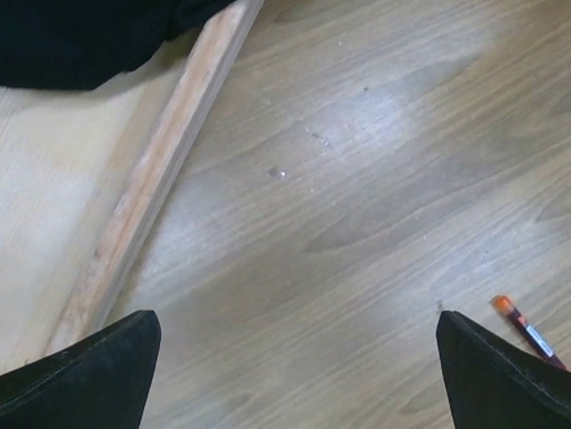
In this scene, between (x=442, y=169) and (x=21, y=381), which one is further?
(x=442, y=169)

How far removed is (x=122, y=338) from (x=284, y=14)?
0.954 feet

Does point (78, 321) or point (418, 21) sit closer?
point (78, 321)

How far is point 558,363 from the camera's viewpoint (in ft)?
1.19

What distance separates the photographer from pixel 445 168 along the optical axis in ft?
1.21

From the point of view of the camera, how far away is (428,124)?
368mm

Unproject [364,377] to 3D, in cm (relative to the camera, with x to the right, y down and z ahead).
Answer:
(5.6, 11.5, 35.0)

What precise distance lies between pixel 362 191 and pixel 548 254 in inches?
6.06

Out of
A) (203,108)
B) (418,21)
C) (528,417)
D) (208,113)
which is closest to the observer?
(528,417)

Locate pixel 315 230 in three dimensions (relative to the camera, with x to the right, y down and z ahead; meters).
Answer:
(0.021, 0.012, 0.352)

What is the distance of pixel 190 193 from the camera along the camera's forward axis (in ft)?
1.13

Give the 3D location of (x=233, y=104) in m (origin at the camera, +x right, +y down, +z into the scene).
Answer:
(-0.034, -0.073, 0.351)

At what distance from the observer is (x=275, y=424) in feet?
1.11

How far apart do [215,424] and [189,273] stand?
103 millimetres

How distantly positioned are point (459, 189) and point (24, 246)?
0.29 m

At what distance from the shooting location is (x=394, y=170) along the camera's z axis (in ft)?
1.19

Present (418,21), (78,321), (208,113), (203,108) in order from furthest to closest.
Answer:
(418,21) → (208,113) → (203,108) → (78,321)

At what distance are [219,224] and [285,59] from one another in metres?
0.12

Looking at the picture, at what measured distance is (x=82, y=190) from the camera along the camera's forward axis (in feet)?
1.08

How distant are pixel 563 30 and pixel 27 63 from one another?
0.37 metres

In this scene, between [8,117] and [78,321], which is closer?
[78,321]

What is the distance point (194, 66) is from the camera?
297 millimetres

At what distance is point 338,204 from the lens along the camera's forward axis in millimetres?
356
